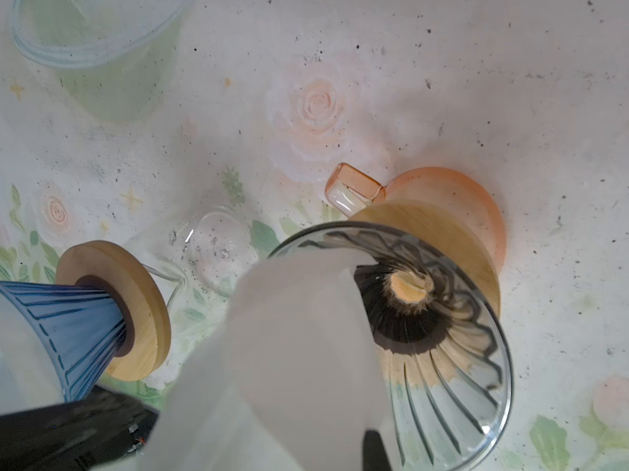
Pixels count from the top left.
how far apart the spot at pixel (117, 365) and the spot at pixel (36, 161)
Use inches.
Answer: approximately 13 inches
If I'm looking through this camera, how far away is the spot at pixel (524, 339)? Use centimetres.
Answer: approximately 25 centimetres
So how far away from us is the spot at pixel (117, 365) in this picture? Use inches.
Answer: approximately 11 inches
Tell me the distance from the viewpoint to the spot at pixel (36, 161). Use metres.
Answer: approximately 0.48 metres
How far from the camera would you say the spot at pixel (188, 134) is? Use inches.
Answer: approximately 14 inches
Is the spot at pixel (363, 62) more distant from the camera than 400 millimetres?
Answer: nope
